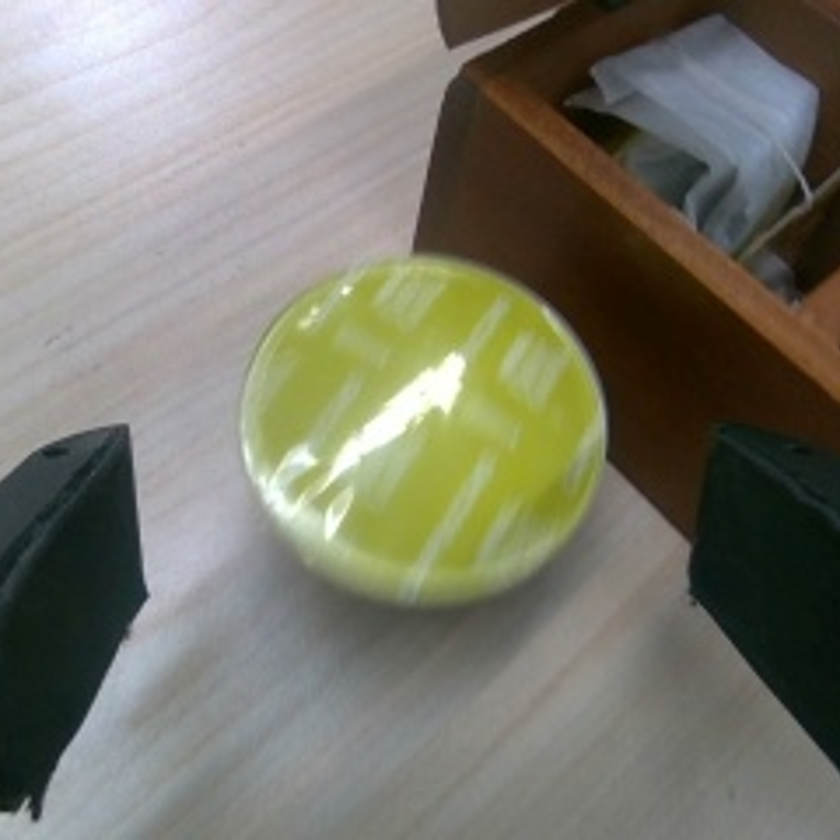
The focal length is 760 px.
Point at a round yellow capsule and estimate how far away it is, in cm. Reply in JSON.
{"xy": [425, 428], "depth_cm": 10.8}
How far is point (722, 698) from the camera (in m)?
0.133
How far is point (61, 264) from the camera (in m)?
0.162
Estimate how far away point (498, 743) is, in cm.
12.8
